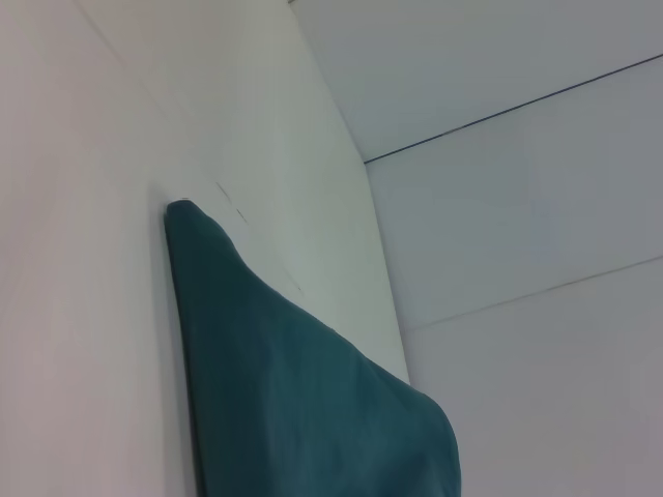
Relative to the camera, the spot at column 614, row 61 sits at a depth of 108.3 centimeters.
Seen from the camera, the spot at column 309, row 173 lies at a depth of 74.3 centimeters.
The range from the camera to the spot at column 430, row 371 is 98.3 centimeters.
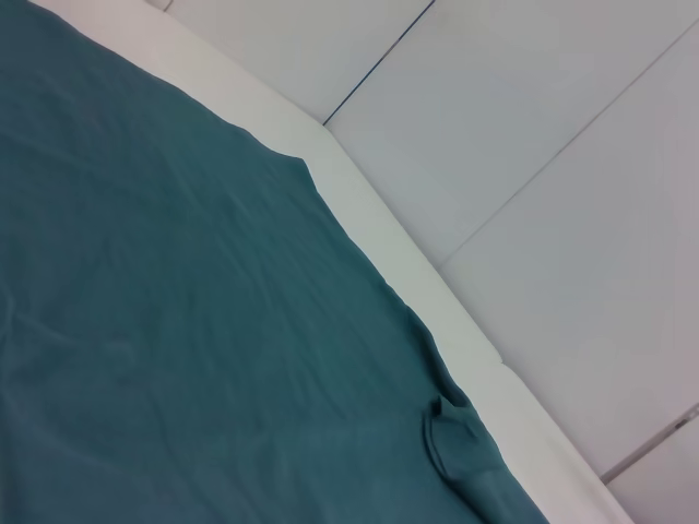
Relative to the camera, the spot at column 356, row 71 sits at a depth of 115.7 centimeters.
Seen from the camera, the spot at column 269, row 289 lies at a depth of 50.0 centimeters.
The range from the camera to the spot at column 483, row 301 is 97.7 centimeters.
